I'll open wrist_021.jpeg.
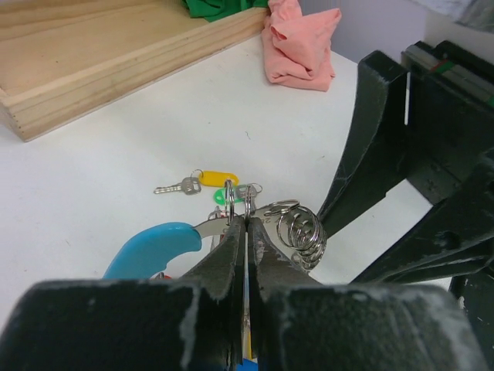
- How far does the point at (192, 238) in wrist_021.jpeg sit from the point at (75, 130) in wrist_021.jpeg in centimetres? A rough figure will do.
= 31
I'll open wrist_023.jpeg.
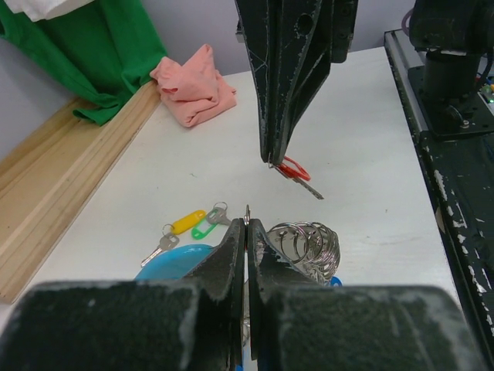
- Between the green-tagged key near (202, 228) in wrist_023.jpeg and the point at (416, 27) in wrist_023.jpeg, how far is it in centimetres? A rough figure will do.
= 36
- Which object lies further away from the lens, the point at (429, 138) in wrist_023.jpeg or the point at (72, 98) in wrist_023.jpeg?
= point at (72, 98) in wrist_023.jpeg
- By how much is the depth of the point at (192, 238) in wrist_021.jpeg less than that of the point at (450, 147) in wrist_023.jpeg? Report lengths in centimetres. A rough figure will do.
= 21
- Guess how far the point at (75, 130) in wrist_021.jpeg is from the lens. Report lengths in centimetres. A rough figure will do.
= 38
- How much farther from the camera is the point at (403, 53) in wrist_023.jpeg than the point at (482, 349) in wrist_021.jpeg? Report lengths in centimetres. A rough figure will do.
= 28
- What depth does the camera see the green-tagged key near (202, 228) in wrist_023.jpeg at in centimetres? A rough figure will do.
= 37
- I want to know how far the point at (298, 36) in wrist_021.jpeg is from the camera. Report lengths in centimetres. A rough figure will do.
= 51
